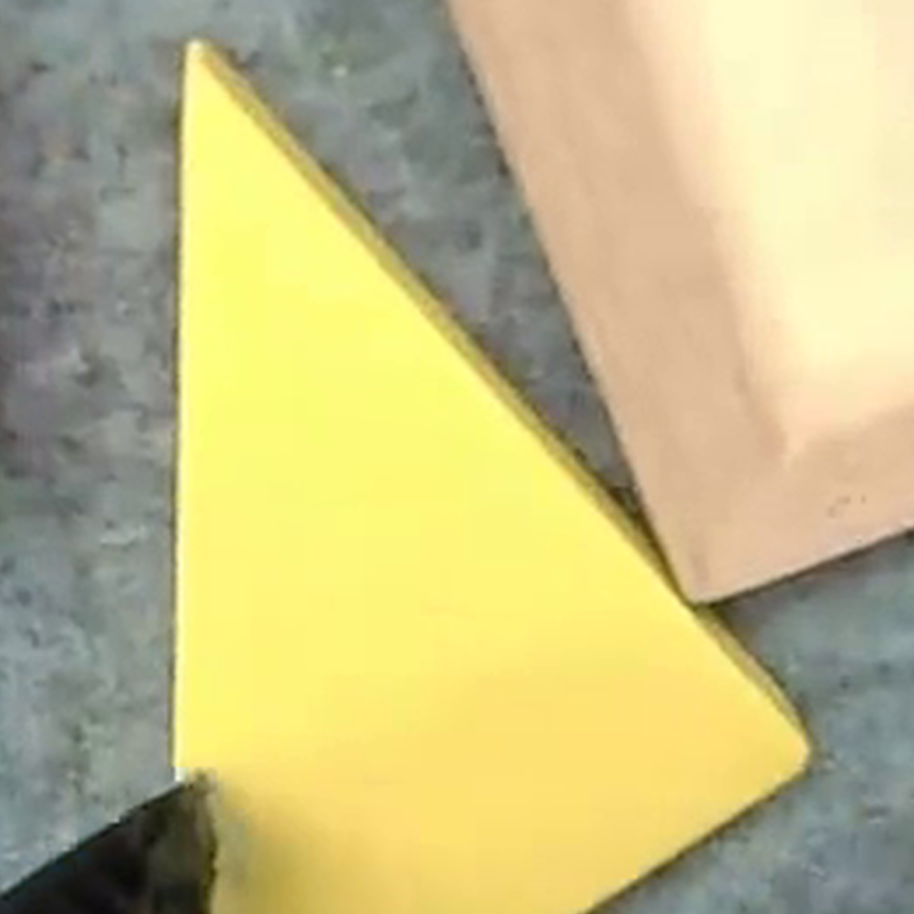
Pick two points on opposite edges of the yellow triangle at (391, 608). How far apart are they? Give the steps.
Real span ~ 4.0 cm
Endpoints: (176, 605), (712, 613)
Span in the image = sqrt((712 - 176)**2 + (613 - 605)**2) = 536 px
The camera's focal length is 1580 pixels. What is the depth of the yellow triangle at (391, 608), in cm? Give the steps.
Depth = focal length * real span / span in the image = 1580 * 4.0 / 536 = 11.8 cm
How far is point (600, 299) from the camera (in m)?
0.10
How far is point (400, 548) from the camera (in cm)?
11.3
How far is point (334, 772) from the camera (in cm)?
12.3
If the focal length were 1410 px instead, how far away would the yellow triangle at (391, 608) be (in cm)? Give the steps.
Depth = focal length * real span / span in the image = 1410 * 4.0 / 536 = 10.5 cm
